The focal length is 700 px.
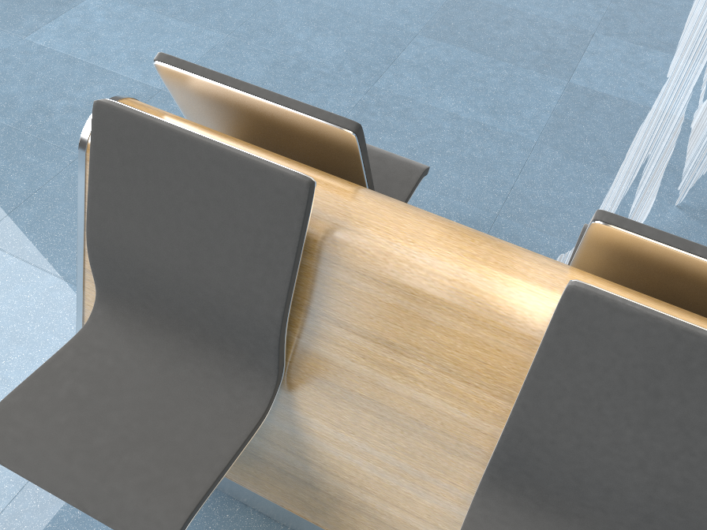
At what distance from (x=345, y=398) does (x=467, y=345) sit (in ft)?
1.06

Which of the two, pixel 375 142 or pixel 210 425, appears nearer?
pixel 210 425

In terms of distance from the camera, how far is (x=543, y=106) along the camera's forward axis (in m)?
3.00

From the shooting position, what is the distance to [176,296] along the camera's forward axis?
1495mm

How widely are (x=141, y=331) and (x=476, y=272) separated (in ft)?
2.61

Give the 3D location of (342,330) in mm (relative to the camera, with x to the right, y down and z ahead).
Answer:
(-22, 135, 1431)

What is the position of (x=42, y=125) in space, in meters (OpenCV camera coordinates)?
(-1.20, -0.54, 2.72)

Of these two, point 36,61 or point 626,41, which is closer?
point 36,61

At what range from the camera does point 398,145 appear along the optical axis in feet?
9.07

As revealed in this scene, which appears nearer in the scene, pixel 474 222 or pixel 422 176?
pixel 422 176

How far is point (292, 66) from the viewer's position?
3085mm

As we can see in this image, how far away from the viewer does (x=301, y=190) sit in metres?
1.27

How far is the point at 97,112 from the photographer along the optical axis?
139cm

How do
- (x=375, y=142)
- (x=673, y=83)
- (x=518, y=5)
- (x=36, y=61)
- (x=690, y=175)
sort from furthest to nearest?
(x=518, y=5), (x=36, y=61), (x=375, y=142), (x=690, y=175), (x=673, y=83)

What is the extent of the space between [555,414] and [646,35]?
9.30ft

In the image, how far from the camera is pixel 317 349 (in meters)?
1.48

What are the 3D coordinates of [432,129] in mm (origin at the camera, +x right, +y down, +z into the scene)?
(322, -549, 2846)

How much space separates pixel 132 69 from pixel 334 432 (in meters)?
2.09

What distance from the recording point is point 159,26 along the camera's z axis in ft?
10.6

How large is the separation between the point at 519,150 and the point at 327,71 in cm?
92

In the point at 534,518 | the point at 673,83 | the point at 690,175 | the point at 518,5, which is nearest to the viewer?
the point at 534,518

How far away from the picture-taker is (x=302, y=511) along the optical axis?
1697 mm

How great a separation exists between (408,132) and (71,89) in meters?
1.39
